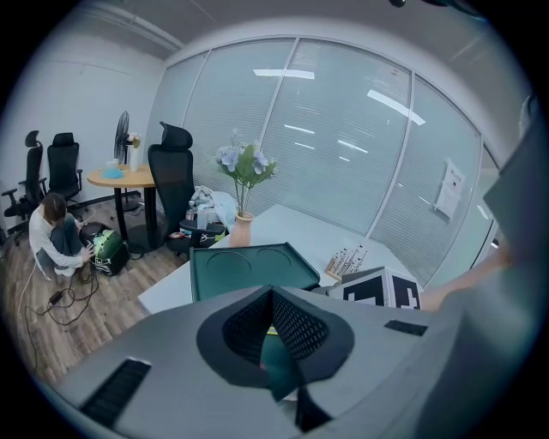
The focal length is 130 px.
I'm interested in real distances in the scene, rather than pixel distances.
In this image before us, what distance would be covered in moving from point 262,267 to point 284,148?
1.000 metres

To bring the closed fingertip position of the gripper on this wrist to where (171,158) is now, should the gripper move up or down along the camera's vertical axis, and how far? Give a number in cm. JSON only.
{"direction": "up", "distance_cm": 45.3}

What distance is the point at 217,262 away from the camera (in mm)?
229

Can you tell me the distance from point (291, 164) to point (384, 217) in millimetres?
897

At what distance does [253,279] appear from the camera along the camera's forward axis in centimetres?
22.3

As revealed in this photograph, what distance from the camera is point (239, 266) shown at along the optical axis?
242 millimetres

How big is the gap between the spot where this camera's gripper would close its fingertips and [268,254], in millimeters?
197

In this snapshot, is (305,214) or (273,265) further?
(305,214)

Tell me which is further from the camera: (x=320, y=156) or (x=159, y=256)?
(x=159, y=256)

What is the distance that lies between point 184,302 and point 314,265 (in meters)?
0.405

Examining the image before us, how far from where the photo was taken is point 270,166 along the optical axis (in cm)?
29.3

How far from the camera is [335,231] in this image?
886 mm

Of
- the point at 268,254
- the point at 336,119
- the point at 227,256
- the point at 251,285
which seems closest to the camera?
the point at 251,285

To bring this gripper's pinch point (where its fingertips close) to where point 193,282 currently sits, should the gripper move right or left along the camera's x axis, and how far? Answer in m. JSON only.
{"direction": "left", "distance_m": 0.129}

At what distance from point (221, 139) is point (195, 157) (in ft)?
1.368

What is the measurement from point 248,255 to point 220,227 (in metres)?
0.459

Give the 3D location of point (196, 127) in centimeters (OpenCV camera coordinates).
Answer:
(-87.3, -103.8, 115.6)

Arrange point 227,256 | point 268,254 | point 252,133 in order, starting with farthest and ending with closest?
1. point 252,133
2. point 268,254
3. point 227,256

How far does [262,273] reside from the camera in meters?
0.244

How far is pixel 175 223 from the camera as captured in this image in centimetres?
74.0

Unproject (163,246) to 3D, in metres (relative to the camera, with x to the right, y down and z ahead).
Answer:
(-1.255, 0.315, 1.190)

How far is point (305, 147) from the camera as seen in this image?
36.80 inches

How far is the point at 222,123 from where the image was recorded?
1065mm

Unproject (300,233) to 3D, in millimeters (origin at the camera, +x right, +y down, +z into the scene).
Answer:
(138, 78, 664)

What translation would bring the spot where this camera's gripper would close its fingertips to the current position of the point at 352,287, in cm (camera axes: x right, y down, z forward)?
(7.3, 1.8, 0.2)

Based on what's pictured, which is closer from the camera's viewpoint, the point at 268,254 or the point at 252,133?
the point at 268,254

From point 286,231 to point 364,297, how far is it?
0.553m
